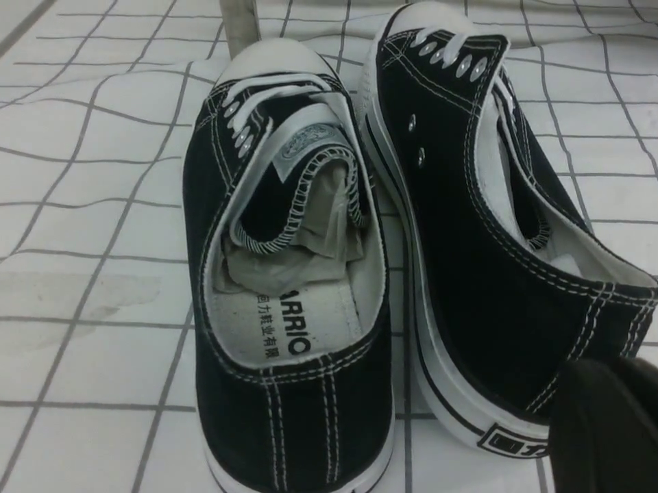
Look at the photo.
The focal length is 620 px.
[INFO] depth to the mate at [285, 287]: 24.3cm
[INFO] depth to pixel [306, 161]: 22.4cm
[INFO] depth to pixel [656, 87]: 41.0cm
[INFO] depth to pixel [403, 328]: 26.4cm
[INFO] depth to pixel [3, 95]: 41.6cm
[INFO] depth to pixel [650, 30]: 46.9cm
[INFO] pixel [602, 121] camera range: 38.1cm
